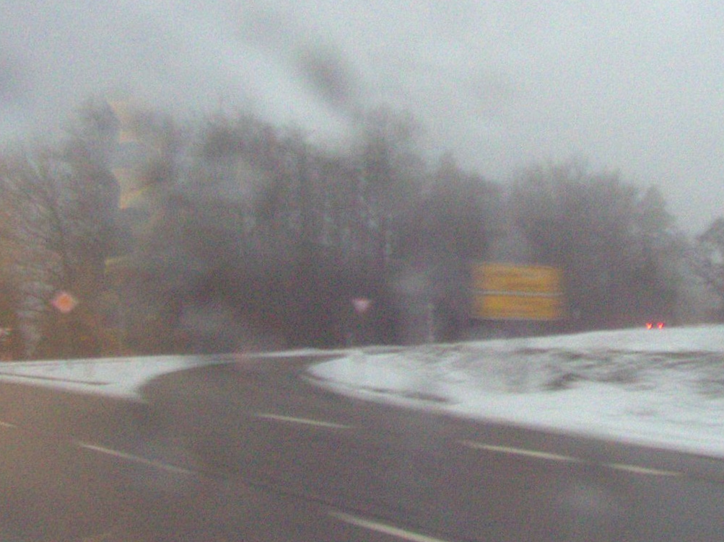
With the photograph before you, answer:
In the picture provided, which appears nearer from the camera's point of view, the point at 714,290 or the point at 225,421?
the point at 225,421

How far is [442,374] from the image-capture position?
76.3 ft

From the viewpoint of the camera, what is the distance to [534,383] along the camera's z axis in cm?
1901

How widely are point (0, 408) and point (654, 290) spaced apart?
51.0 metres

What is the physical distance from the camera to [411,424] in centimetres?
1287

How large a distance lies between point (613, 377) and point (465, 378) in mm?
5609

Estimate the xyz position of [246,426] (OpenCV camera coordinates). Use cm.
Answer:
(-201, 269, 1308)

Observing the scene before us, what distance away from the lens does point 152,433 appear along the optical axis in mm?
12113

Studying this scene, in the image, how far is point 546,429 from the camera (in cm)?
1149

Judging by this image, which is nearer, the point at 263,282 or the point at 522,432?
the point at 522,432

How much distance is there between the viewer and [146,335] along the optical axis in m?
61.5

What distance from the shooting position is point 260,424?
13.2 meters

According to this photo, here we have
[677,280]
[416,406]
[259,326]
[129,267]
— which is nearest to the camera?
[416,406]

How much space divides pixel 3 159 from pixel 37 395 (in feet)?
182

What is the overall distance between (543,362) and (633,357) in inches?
120

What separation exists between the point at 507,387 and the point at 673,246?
4167cm

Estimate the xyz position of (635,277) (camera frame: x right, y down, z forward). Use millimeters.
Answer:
(22261, 436, 56199)

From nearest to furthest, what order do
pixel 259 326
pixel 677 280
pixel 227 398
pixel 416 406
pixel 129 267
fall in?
pixel 416 406
pixel 227 398
pixel 677 280
pixel 129 267
pixel 259 326

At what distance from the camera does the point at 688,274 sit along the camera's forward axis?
56111mm

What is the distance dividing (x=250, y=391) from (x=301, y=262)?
148 ft

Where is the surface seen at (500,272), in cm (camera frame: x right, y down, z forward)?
(340, 4, 1736)

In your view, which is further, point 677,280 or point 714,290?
point 714,290

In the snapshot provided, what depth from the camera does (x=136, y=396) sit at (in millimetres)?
20596
